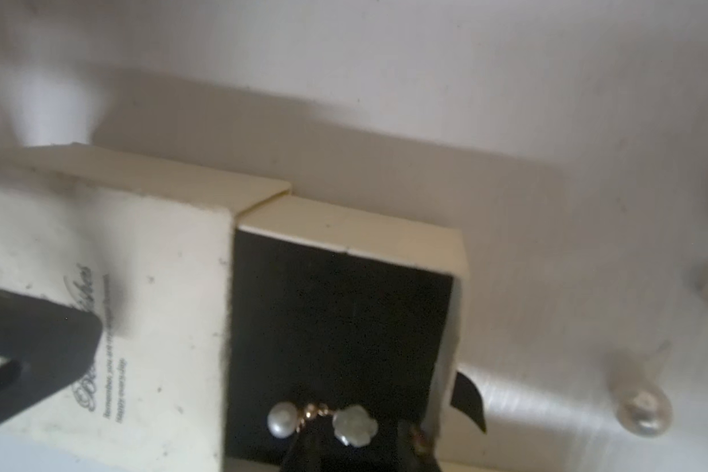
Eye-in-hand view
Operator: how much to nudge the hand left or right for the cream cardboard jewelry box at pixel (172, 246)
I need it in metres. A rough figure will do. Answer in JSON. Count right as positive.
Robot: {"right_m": -0.04}
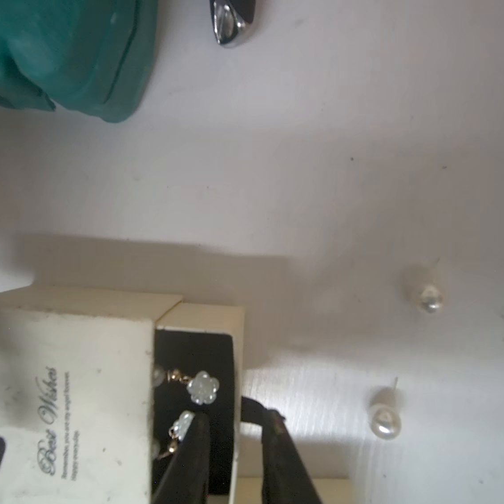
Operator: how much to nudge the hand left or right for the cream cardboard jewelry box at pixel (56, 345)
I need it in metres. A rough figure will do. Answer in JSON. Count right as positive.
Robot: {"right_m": -0.06}
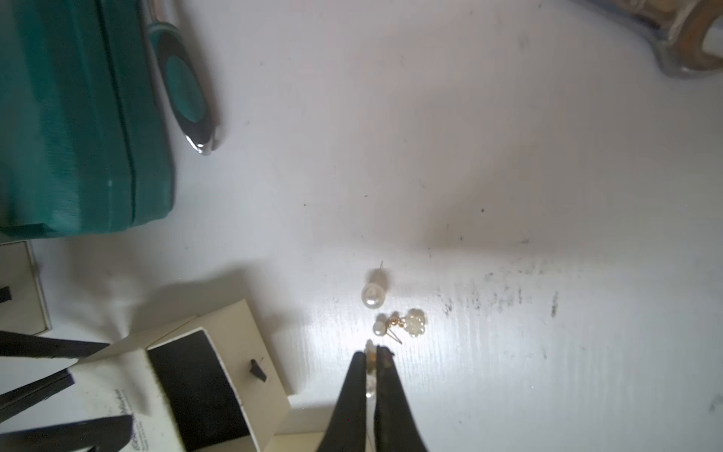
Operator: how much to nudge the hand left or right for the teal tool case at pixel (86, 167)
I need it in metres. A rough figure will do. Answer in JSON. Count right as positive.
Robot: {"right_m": -0.14}
